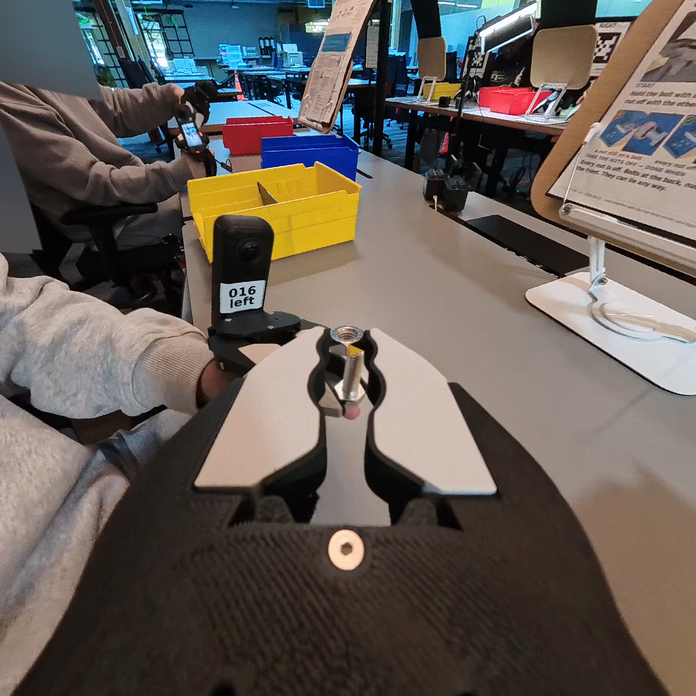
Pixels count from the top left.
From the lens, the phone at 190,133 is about 33.0 inches away.
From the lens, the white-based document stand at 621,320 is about 15.8 inches away.
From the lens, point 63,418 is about 13.9 inches away.
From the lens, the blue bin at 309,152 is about 32.3 inches away.
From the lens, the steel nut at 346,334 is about 5.8 inches away.
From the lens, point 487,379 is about 13.7 inches away.
